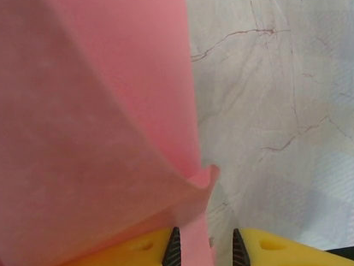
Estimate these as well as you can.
**Question:** How far are the tips of the gripper jaws from the paper seen at 63,83 in cm? Answer in a sentence.
**Answer:** From the fingertips, the distance to the paper seen at 63,83 comes to 5.8cm.

